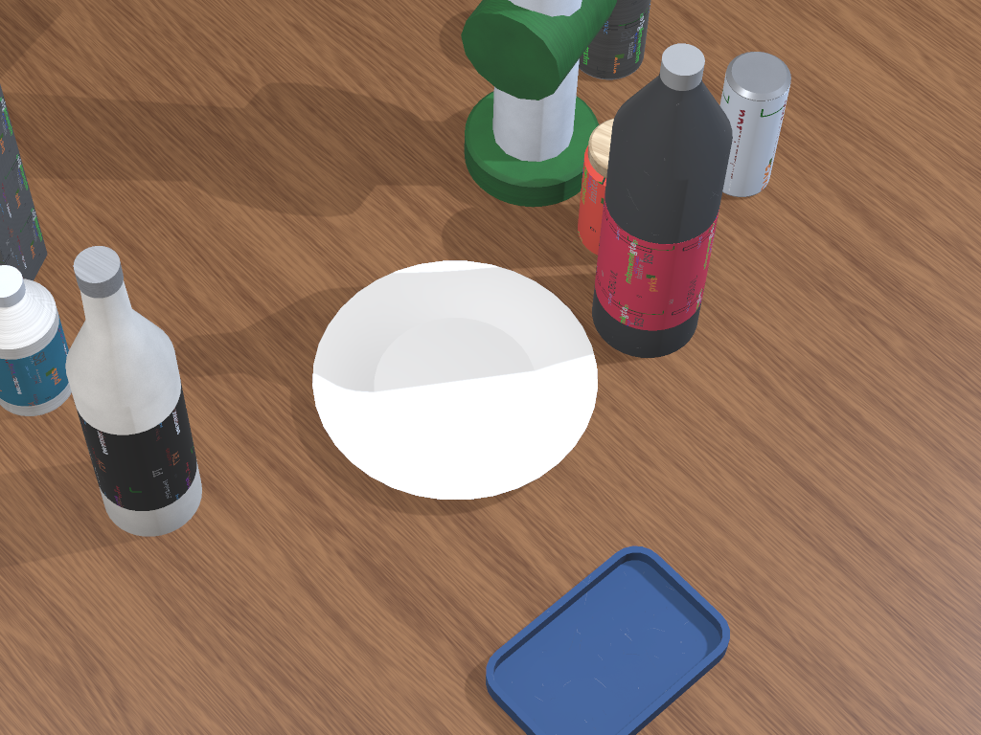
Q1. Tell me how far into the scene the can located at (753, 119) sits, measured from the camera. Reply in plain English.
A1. It's 5.3 ft away.

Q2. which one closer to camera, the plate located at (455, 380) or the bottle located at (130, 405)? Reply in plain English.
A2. The bottle, I think.

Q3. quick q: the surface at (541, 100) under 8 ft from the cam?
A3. yes

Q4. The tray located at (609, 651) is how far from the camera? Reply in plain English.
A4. It's 4.8 ft away.

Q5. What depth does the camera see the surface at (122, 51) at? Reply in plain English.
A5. Somewhere near 5.9 ft.

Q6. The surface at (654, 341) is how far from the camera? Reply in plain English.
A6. I'd estimate 5.3 ft.

